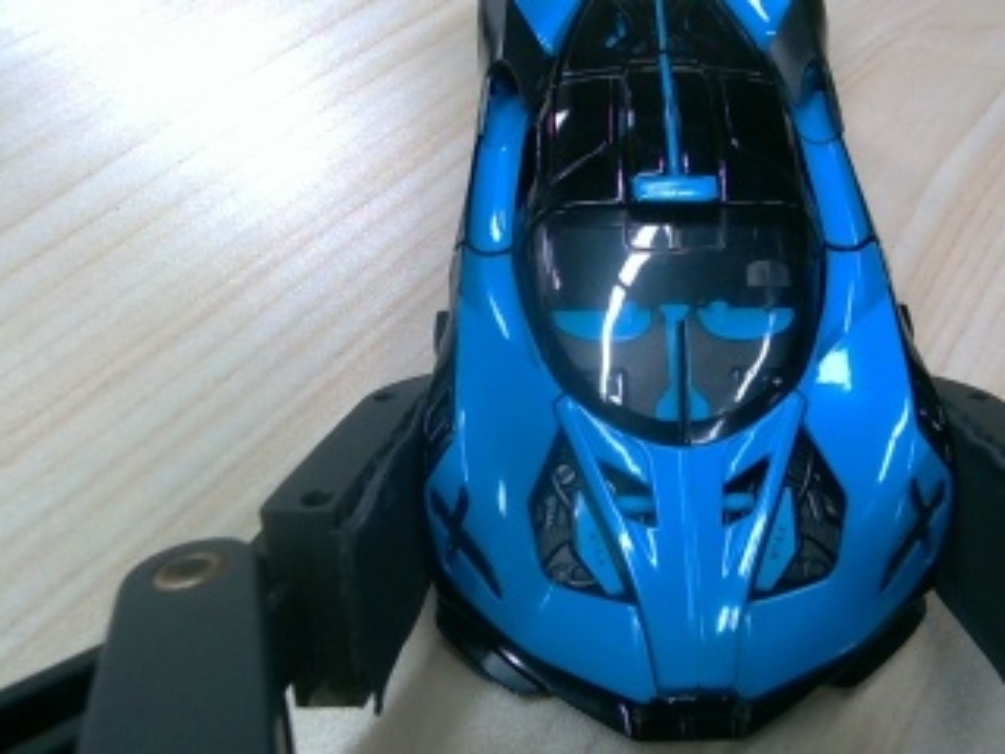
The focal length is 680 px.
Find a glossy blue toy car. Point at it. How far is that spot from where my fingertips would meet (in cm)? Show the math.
Where the fingertips would meet: pixel (664, 422), depth ≈ 11.4 cm
Glossy blue toy car: pixel (686, 441), depth ≈ 7.7 cm
Ahead = object depth - fingertip depth = 7.7 - 11.4 = -3.7 cm
Right of the fingertips ≈ -0.1 cm
Down from the fingertips ≈ 0.0 cm
Distance = √(ahead² + right² + down²) = √((-3.7)² + (-0.1)² + 0.0²) = 3.7 cm
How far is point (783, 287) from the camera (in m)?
0.084
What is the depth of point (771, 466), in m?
0.076
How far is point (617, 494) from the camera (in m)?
0.075
